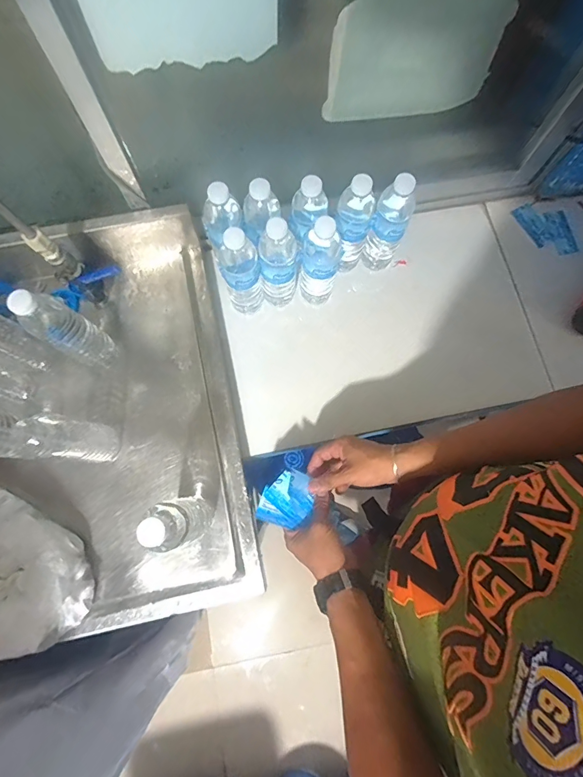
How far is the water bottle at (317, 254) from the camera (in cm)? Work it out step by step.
Endpoints: (329, 215), (311, 304)
Real size ≈ 15.4 cm
Size in pixels = √((329 - 311)² + (304 - 215)²) = 91 px
Focal length ≈ 400 px
Distance from the camera = focal length · real size / size in pixels = 400 · 15.4 / 91 = 67.7 cm
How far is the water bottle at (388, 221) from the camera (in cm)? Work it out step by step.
Endpoints: (408, 172), (372, 270)
Real size ≈ 18.3 cm
Size in pixels = √((408 - 372)² + (270 - 172)²) = 104 px
Distance from the camera = focal length · real size / size in pixels = 400 · 18.3 / 104 = 70.4 cm
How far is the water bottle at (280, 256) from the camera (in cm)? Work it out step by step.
Endpoints: (278, 216), (278, 306)
Real size ≈ 15.3 cm
Size in pixels = 306 - 216 = 90 px
Distance from the camera = focal length · real size / size in pixels = 400 · 15.3 / 90 = 68.0 cm
